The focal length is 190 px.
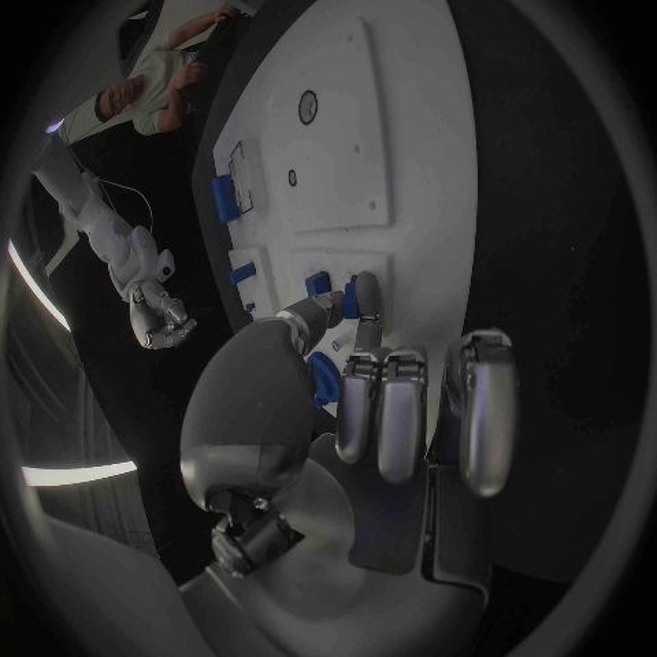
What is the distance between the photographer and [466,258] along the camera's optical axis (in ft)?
0.28

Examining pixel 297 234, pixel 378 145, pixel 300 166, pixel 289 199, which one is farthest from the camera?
pixel 297 234

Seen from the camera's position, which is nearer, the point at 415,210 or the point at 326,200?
the point at 415,210

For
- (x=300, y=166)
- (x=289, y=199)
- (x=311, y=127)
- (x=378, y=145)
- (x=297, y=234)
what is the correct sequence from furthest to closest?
(x=297, y=234)
(x=289, y=199)
(x=300, y=166)
(x=311, y=127)
(x=378, y=145)

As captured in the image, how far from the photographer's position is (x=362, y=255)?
12.6 cm

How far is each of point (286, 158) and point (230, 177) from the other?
160 mm

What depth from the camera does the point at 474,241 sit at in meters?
0.08

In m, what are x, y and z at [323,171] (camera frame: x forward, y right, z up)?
(0.117, -0.006, 0.092)

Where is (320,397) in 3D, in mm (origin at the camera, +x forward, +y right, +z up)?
(246, -15, -74)

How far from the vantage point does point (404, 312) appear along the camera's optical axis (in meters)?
0.13

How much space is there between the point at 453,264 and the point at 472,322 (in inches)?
1.31

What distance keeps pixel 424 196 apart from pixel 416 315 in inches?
2.48

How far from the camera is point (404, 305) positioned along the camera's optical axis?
12.6 centimetres

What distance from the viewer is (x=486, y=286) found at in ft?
0.28

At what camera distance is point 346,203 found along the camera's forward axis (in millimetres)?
116

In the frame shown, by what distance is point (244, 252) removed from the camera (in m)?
0.27

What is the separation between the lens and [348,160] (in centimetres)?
10.1

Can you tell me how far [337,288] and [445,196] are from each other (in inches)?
3.94

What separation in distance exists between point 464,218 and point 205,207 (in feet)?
1.94

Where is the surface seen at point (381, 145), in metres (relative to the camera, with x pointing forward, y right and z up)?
(0.084, 0.028, 0.084)

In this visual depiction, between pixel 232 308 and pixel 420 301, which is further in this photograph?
pixel 232 308

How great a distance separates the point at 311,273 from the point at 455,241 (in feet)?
0.41

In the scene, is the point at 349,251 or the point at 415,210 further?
the point at 349,251
